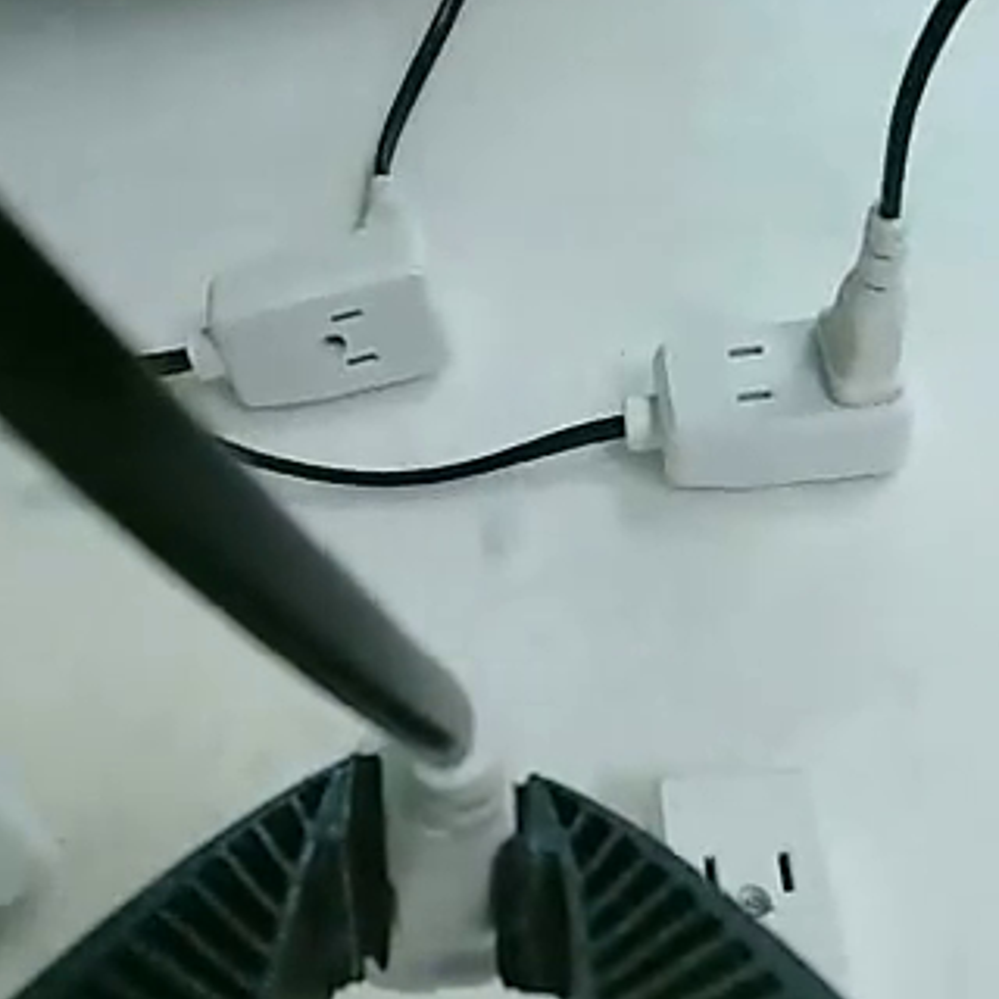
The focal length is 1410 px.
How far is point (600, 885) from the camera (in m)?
0.115
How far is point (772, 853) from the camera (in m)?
0.235
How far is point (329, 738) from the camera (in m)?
0.280
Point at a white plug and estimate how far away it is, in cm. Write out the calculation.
Pixel: (326, 323)
Opposite edges: (201, 335), (423, 271)
Span in pixels = √((423 − 201)² + (335 − 271)²) = 231 px
Actual span ≈ 5.0 cm
Depth = focal length × actual span / span in pixels = 1410 × 5.0 / 231 = 30.5 cm
